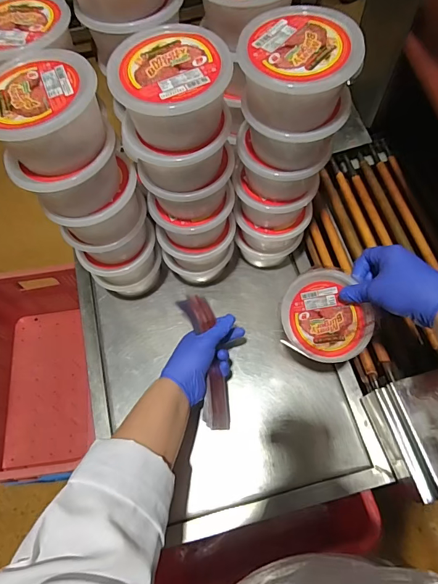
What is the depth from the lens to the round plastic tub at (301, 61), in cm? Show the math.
Edge pixels: (236, 53), (365, 53)
Real size across the line of sight ≈ 13.2 cm
Apparent size = 365 − 236 = 129 px
Focal length ≈ 390 px
Distance = focal length × real size / apparent size = 390 × 13.2 / 129 = 39.9 cm
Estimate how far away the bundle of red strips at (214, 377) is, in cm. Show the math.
Edge pixels: (192, 295), (224, 430)
Real size across the line of sight ≈ 19.5 cm
Apparent size = √((224 − 192)² + (430 − 295)²) = 139 px
Distance = focal length × real size / apparent size = 390 × 19.5 / 139 = 54.7 cm
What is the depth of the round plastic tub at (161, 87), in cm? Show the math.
Edge pixels: (106, 73), (233, 73)
Real size across the line of sight ≈ 12.7 cm
Apparent size = 233 − 106 = 127 px
Distance = focal length × real size / apparent size = 390 × 12.7 / 127 = 39.0 cm
